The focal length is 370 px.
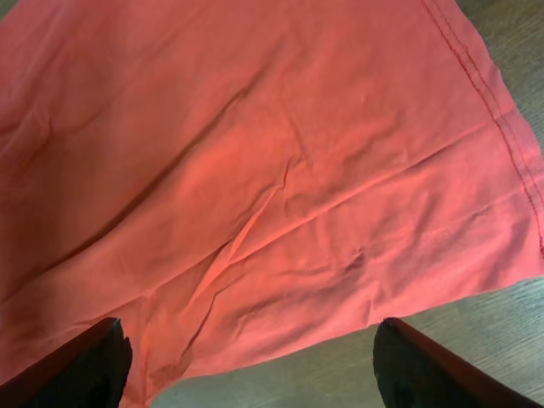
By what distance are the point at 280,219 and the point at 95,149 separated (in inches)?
8.26

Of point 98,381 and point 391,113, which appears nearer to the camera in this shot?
point 98,381

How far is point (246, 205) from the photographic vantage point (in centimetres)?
33.6

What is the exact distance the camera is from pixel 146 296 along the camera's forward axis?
378mm

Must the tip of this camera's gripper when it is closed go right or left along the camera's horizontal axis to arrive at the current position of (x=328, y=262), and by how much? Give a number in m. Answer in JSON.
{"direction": "right", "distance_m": 0.054}

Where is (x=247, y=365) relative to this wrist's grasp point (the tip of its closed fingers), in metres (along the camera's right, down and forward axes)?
(-0.018, 0.123, 0.263)

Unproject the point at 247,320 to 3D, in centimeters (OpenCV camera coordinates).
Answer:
(-2.4, 11.1, 35.0)

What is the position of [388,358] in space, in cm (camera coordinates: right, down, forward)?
(2.8, 3.7, 9.0)

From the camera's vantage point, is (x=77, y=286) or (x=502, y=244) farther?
(x=77, y=286)

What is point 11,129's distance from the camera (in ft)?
1.32

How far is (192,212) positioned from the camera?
1.154 feet

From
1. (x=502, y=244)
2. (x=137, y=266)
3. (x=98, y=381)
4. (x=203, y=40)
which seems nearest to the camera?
(x=98, y=381)

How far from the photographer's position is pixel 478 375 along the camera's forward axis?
0.215 ft

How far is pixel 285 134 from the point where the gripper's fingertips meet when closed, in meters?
0.24

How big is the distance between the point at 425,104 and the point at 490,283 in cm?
14.6

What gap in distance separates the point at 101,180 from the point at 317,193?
0.746 feet

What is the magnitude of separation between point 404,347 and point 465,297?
0.828 feet

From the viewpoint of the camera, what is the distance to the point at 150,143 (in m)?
0.35

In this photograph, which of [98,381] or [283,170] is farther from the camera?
[283,170]

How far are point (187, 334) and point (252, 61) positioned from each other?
0.27 meters

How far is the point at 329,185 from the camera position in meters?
0.31

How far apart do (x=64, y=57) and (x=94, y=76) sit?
45 millimetres

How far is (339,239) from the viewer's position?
0.32m

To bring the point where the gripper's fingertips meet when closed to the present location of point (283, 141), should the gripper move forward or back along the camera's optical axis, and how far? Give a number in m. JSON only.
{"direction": "forward", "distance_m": 0.223}

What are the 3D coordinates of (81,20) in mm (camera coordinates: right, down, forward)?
(-194, -186, 359)

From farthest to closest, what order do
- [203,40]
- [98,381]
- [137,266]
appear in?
[137,266] → [203,40] → [98,381]

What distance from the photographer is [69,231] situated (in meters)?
0.40
